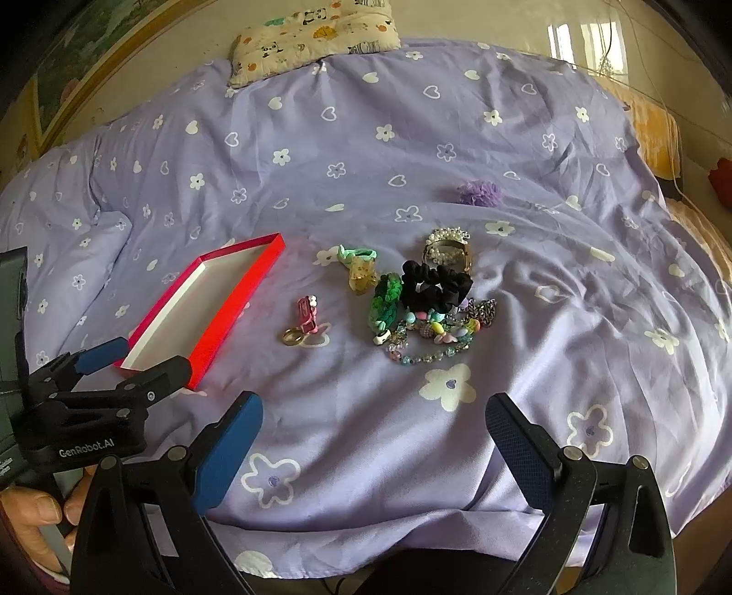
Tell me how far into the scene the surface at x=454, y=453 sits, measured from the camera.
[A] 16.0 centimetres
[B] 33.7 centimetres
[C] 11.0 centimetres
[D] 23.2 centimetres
A
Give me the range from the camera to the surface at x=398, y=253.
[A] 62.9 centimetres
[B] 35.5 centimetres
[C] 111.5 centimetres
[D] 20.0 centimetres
B
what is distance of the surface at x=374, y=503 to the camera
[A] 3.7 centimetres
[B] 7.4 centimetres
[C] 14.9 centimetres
C
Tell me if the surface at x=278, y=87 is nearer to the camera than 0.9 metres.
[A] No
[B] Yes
B
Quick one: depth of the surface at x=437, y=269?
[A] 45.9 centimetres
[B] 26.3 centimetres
B
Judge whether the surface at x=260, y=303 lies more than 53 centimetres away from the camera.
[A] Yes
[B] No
B
